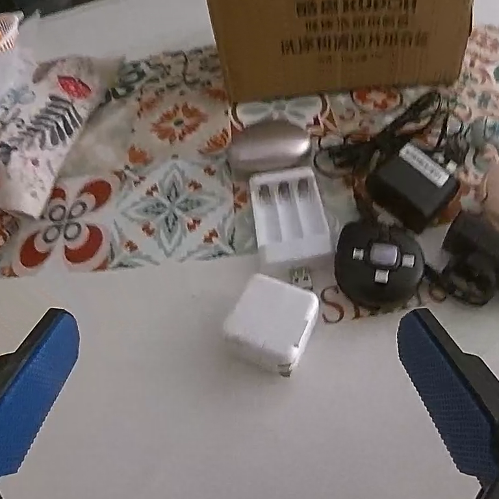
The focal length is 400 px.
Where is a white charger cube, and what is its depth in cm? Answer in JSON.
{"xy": [272, 331], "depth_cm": 19.6}
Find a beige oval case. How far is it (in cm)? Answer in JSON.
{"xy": [272, 145], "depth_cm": 29.1}
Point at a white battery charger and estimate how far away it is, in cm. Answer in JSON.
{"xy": [292, 217], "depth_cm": 26.7}
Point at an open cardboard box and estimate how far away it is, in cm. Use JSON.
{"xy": [340, 6], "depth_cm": 28.2}
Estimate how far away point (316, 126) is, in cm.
33.2
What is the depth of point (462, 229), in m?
0.216
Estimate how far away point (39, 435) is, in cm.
19.7
